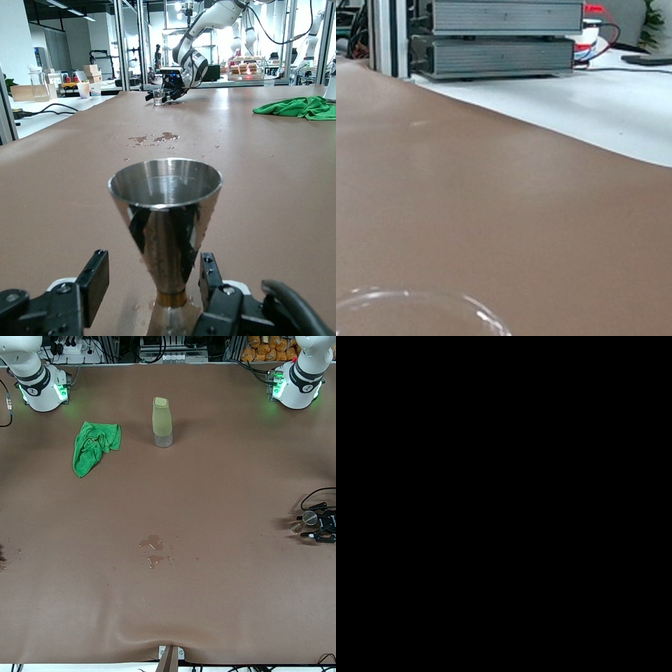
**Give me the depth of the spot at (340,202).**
roughly 35cm

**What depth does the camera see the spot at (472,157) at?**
roughly 45cm

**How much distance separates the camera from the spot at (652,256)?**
roughly 29cm

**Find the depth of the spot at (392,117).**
roughly 57cm

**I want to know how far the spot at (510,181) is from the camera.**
roughly 40cm

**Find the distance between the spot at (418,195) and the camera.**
roughly 37cm

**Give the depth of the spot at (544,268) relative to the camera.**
roughly 28cm

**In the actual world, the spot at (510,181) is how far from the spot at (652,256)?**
roughly 13cm

